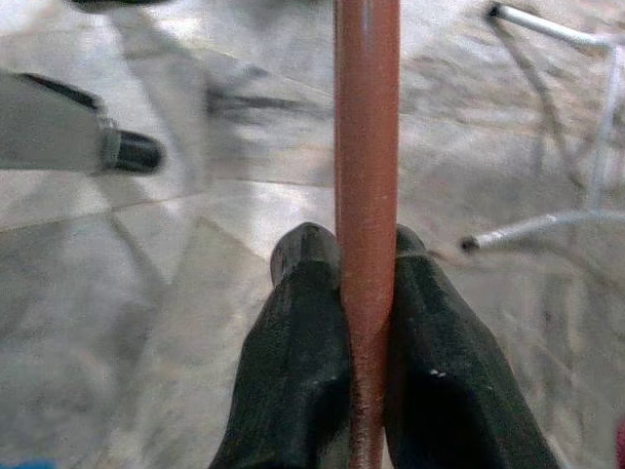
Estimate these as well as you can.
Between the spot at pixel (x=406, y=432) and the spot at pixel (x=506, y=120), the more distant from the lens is the spot at pixel (x=506, y=120).
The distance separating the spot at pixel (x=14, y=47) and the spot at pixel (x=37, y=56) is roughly 3 centimetres.
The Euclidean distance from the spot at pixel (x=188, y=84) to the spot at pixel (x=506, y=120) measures 67 centimetres.
